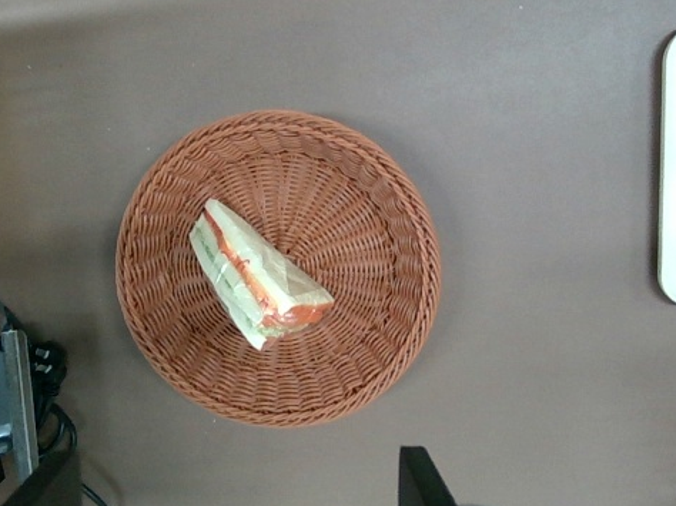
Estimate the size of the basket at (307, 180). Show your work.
Physical size ≈ 29.1 cm
Edges: (164, 155), (393, 383)
Size in pixels = √((393 - 164)² + (383 - 155)²) = 323 px
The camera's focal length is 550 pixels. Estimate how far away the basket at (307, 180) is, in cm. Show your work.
Depth = focal length × physical size / size in pixels = 550 × 29.1 / 323 = 49.6 cm
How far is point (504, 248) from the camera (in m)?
0.540
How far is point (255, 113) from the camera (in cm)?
47.1
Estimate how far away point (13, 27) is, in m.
0.520
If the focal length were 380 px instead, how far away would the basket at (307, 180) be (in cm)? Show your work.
Depth = focal length × physical size / size in pixels = 380 × 29.1 / 323 = 34.2 cm
